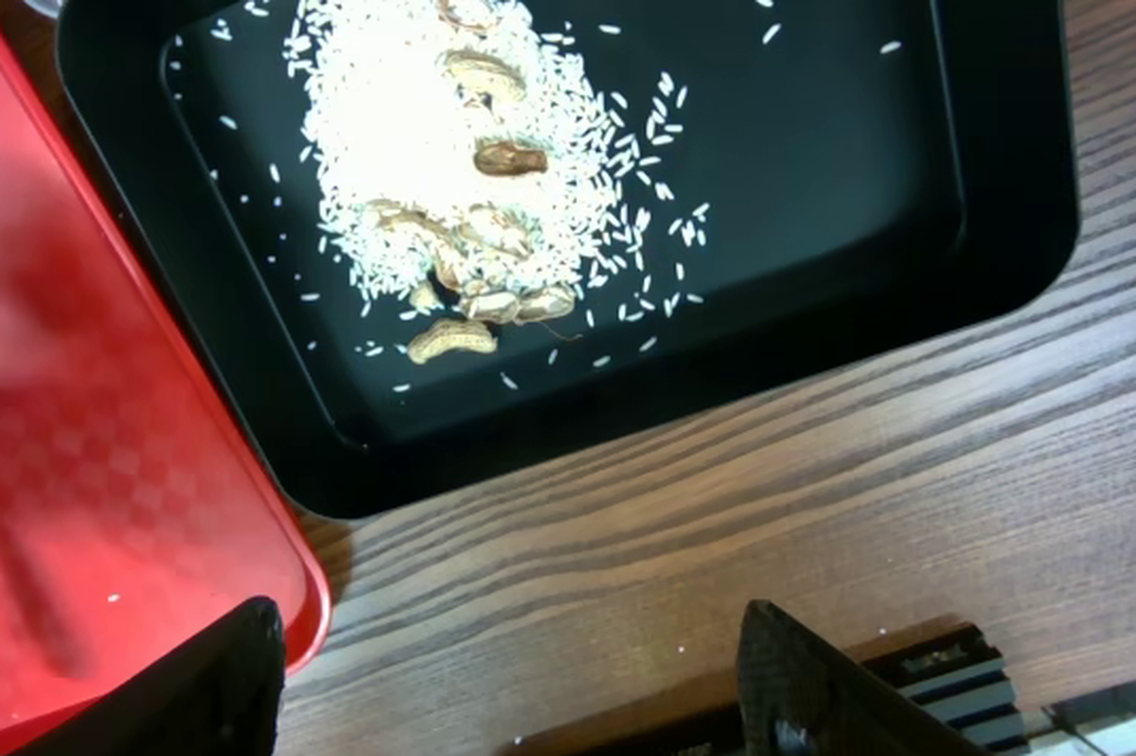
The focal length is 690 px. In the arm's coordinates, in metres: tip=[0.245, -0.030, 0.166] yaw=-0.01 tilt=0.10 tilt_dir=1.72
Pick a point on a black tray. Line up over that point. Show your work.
Black tray: at (880, 166)
Where the gripper would land: (518, 324)
Error right in the picture ≈ 0.122 m
Error up in the picture ≈ 0.057 m
Picture right, in the arm's axes = (cos(yaw), sin(yaw)) = (cos(-0.01), sin(-0.01)) = (1.000, -0.010)
Picture up, in the arm's axes = (-sin(yaw), cos(yaw)) = (0.010, 1.000)
Move = error right × picture right + error up × picture up = 0.122 × (1.000, -0.010) + 0.057 × (0.010, 1.000) = (0.123, 0.056) m
New position = tip + move = (0.245, -0.030) + (0.123, 0.056) = (0.368, 0.026) m
Length of the move = √(0.123² + 0.056²) = 0.135 m
Lined up before the move (within 0.02 m)? 0.135 ≥ 0.02, so no
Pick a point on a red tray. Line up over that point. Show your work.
Red tray: at (117, 528)
Where the gripper would land: (518, 324)
Error right in the picture ≈ -0.174 m
Error up in the picture ≈ -0.096 m
Picture right, in the arm's axes = (cos(yaw), sin(yaw)) = (cos(-0.01), sin(-0.01)) = (1.000, -0.010)
Picture up, in the arm's axes = (-sin(yaw), cos(yaw)) = (0.010, 1.000)
Move = error right × picture right + error up × picture up = -0.174 × (1.000, -0.010) + (-0.096) × (0.010, 1.000) = (-0.175, -0.094) m
New position = tip + move = (0.245, -0.030) + (-0.175, -0.094) = (0.070, -0.124) m
Length of the move = √((-0.175)² + (-0.094)²) = 0.199 m
Lined up before the move (within 0.02 m)? 0.199 ≥ 0.02, so no
